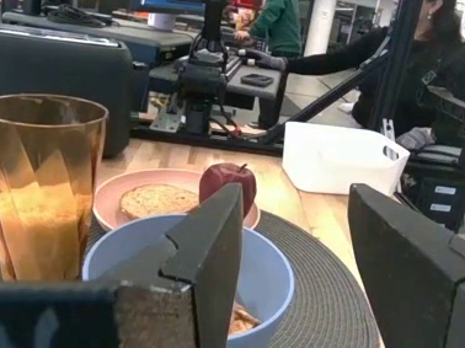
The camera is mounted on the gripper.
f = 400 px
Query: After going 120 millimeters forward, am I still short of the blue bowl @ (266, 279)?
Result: Yes.
